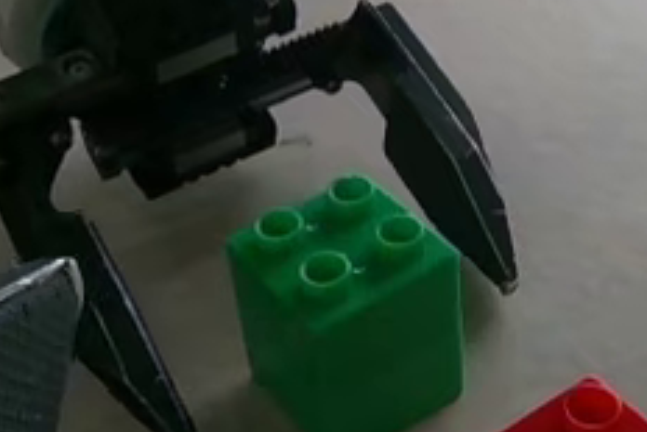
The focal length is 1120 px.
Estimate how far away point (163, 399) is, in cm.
20.8
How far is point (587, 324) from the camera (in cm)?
22.6
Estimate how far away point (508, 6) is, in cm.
33.2
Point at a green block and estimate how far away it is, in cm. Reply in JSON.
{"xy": [347, 291], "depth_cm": 19.0}
